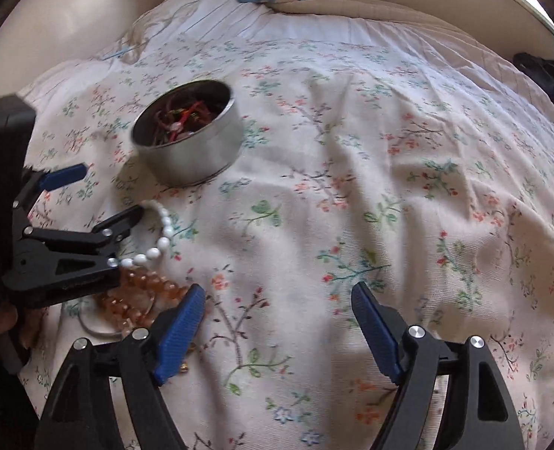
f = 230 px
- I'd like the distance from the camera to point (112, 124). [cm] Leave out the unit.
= 22.7
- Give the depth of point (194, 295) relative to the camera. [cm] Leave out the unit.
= 10.1
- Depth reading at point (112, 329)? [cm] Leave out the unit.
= 10.9
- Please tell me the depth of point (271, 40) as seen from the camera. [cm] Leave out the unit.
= 39.3
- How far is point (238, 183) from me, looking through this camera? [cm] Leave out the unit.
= 17.2
